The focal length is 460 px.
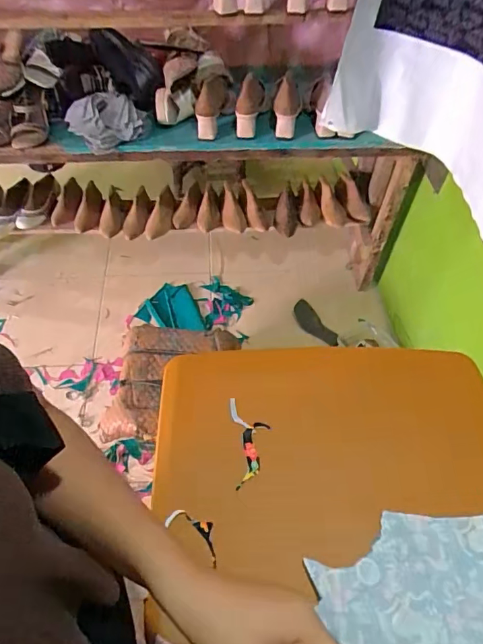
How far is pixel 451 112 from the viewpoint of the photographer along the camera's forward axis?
1103 millimetres

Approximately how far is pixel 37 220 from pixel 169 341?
66.2 cm

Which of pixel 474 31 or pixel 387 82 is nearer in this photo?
pixel 474 31

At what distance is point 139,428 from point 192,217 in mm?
790

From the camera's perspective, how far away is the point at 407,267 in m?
1.474

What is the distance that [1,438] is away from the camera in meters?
0.273

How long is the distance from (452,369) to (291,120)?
75.9 centimetres

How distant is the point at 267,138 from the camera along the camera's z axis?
1.187 m

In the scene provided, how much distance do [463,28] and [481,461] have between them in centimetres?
89.5

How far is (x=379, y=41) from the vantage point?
107.8 cm

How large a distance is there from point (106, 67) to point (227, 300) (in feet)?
2.559

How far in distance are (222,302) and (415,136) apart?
774mm

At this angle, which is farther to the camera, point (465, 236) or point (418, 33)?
point (465, 236)

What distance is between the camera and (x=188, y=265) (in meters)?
1.679

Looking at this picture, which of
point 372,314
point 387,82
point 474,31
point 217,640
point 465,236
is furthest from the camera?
point 372,314

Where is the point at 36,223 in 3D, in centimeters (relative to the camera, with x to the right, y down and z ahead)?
(-66.5, -32.0, 147.5)

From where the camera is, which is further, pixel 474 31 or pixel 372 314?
pixel 372 314

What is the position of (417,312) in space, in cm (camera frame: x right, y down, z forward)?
(57.2, -2.9, 149.5)

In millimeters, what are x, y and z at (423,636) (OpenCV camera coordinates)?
(192, 332, 472)

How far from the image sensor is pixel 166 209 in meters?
1.525

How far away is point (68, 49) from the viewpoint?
122.0 cm

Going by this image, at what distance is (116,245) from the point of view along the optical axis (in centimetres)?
174.2

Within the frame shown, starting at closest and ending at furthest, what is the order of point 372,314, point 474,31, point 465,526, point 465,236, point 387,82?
1. point 465,526
2. point 474,31
3. point 387,82
4. point 465,236
5. point 372,314
